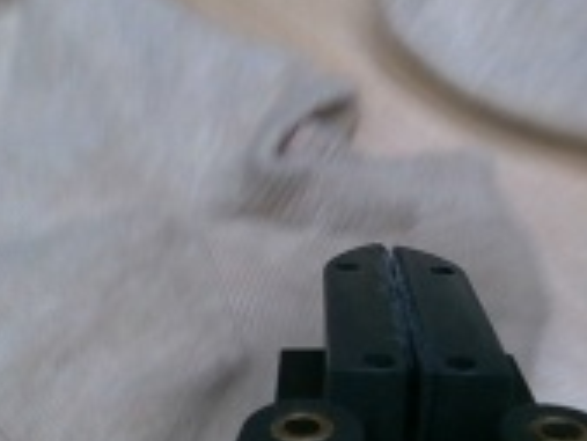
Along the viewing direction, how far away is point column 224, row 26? Roughly 15.5 cm.
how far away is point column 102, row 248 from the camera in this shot Roughly 11.3 cm.
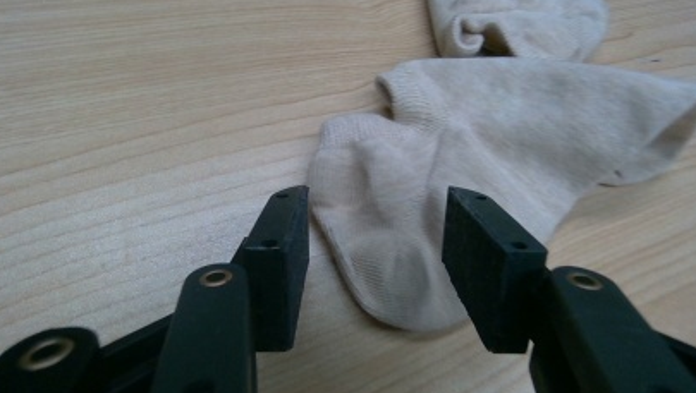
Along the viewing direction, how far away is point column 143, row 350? Roughly 6.3 cm.
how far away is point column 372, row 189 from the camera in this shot Roughly 12.6 cm.
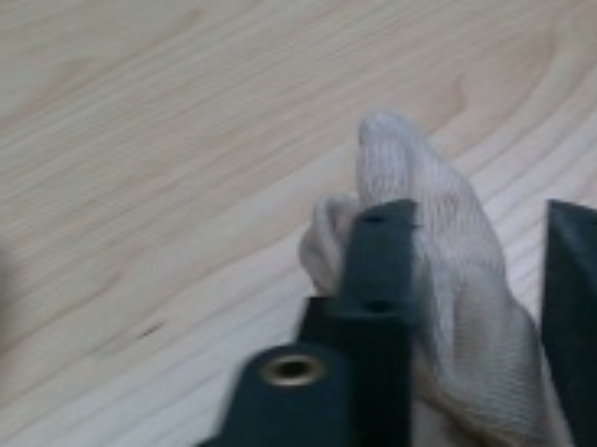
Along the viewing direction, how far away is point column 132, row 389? Roughly 18.3 cm.
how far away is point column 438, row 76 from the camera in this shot Roughly 25.4 cm.
